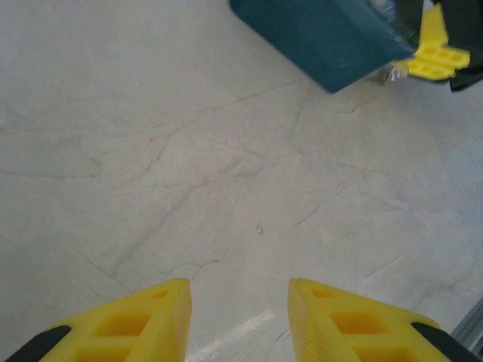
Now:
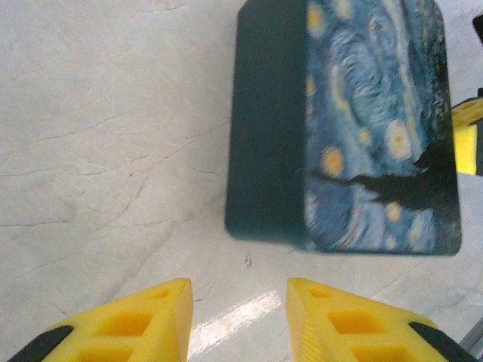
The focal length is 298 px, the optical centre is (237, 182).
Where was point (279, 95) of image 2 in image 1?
moved
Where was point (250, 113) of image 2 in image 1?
moved
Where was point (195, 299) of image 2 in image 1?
[211, 260]
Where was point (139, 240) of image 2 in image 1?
[160, 200]
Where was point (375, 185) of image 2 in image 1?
moved
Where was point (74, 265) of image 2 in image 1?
[99, 217]
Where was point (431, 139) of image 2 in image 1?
moved
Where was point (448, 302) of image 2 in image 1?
[446, 283]
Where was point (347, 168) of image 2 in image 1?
moved
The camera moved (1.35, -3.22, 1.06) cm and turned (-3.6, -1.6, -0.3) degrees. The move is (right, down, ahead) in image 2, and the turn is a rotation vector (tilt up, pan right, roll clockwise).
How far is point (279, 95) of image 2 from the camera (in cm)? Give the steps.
Match in image 1: it moved, so can't triangulate
Depth by eye ≈ 14.8 cm
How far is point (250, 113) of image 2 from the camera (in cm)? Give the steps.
Match in image 1: it moved, so can't triangulate
Depth by eye ≈ 17.4 cm
